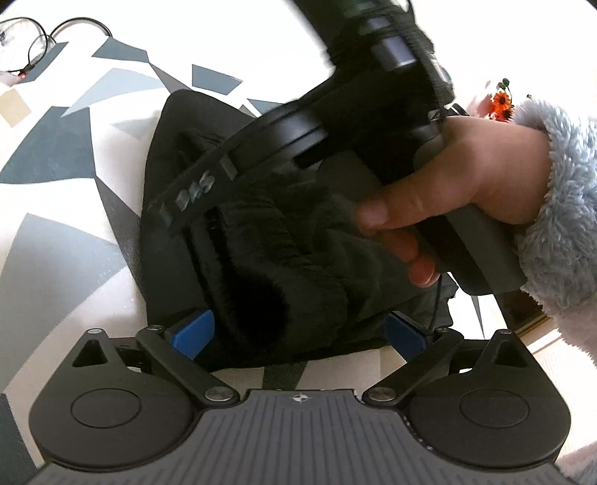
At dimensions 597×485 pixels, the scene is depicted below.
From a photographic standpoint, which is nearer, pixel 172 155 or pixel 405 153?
pixel 405 153

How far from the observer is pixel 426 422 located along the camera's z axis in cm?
4.8

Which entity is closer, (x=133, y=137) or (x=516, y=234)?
(x=516, y=234)

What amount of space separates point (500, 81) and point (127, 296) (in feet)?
3.392

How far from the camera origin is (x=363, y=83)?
0.301 feet

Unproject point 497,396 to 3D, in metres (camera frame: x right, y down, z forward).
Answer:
(0.050, 0.037, 0.050)

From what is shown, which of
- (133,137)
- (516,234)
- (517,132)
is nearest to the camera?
(517,132)

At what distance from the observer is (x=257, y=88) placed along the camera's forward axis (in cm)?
49.9

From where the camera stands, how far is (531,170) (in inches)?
3.68

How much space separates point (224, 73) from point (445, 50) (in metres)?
0.559

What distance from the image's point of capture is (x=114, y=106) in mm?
252

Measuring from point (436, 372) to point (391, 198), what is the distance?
0.281 ft

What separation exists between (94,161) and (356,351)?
0.305 metres

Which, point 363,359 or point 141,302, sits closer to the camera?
point 141,302

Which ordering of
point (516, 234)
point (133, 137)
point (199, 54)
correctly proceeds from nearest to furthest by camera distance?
point (516, 234) < point (133, 137) < point (199, 54)

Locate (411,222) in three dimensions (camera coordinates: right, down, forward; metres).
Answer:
(0.055, -0.013, 0.130)

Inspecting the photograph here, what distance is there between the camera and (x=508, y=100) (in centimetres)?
58.3

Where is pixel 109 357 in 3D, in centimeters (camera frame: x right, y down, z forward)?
(-5.9, 3.3, 6.6)

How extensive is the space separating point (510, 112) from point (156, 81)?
0.906 meters

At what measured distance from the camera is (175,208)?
0.126m

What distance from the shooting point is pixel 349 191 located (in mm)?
152

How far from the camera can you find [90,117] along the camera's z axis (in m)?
0.222
